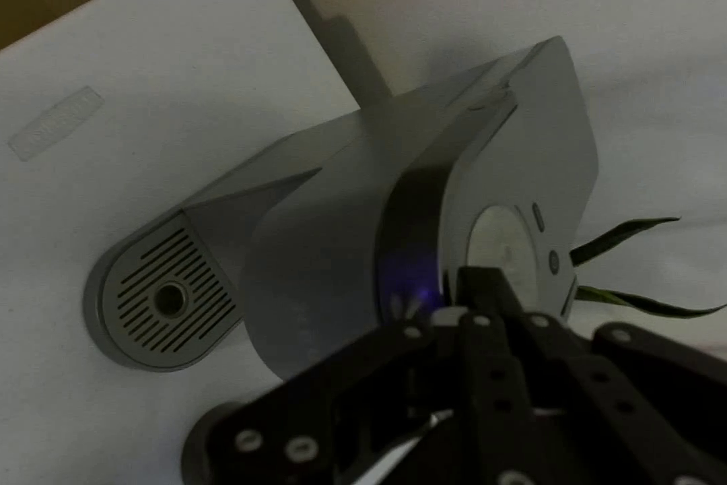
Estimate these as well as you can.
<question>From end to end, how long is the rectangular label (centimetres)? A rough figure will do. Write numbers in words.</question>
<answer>Seven centimetres.</answer>
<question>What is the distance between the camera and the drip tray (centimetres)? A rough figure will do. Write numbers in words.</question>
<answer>Thirty-seven centimetres.</answer>
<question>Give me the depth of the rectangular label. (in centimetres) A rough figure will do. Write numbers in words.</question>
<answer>Thirty-five centimetres.</answer>
